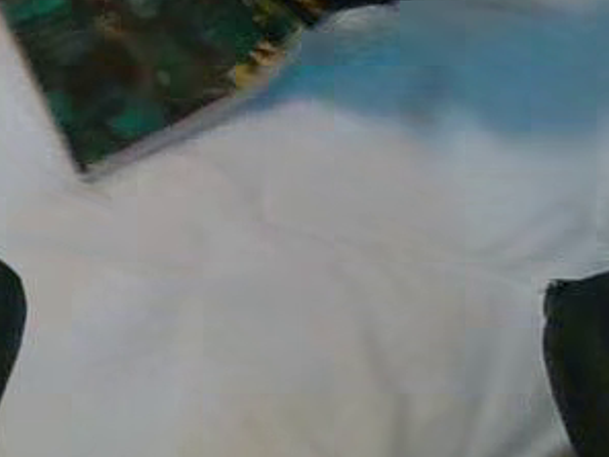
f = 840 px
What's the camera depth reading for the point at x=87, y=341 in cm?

26.2 cm

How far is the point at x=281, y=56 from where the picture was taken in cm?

28.7 cm

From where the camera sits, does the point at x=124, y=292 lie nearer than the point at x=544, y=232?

Yes

